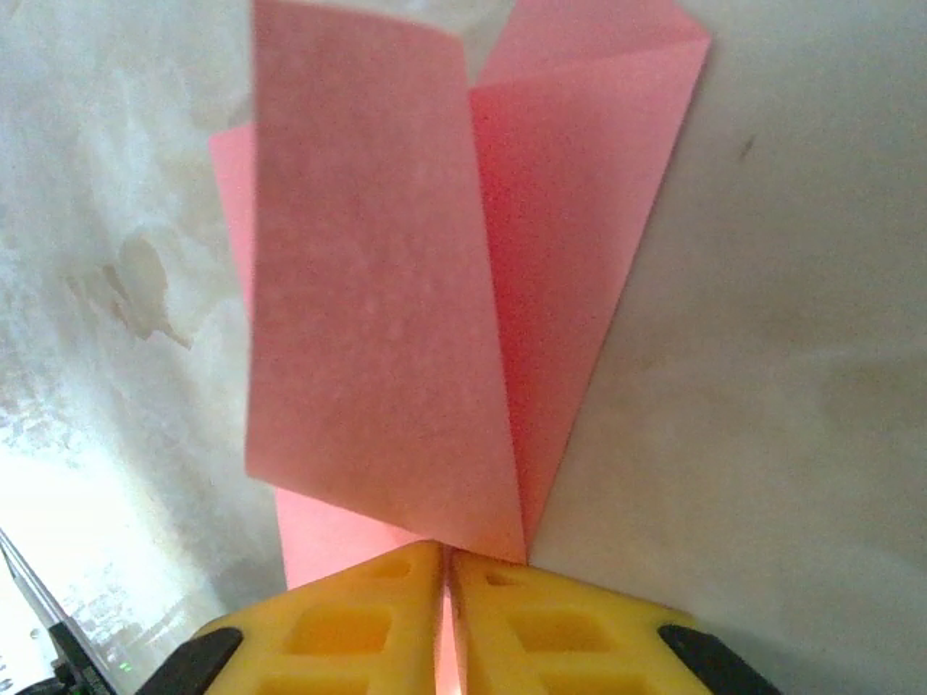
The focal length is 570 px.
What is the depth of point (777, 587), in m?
0.06
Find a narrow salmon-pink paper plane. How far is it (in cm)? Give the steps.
Location: (436, 238)
Opposite edges: (460, 47), (460, 546)
Size in the image = 546 − 47 = 499 px
Physical size ≈ 6.6 cm
Distance = focal length × physical size ÷ size in the image = 570 × 6.6 ÷ 499 = 7.5 cm
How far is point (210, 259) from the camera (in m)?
0.11
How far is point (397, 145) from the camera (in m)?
0.07
